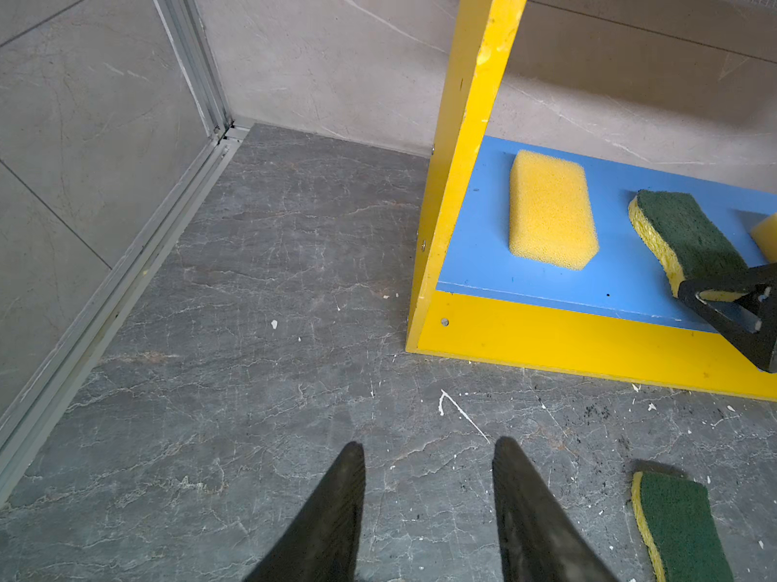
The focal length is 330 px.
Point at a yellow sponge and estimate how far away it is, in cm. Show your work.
Position in the image: (552, 227)
Edges: (510, 210), (591, 210)
Size in the image = 591 - 510 = 81 px
Real size ~ 7.5 cm
Distance = focal length * real size / size in the image = 330 * 7.5 / 81 = 30.6 cm
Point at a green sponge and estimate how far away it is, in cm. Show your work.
Position in the image: (668, 500)
Edges: (643, 539), (712, 518)
Size in the image = sqrt((712 - 643)**2 + (539 - 518)**2) = 72 px
Real size ~ 7.2 cm
Distance = focal length * real size / size in the image = 330 * 7.2 / 72 = 33.0 cm
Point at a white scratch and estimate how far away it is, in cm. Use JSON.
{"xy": [445, 395], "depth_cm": 35.9}
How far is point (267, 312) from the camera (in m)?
0.376
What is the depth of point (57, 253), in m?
0.354
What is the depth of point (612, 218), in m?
0.337
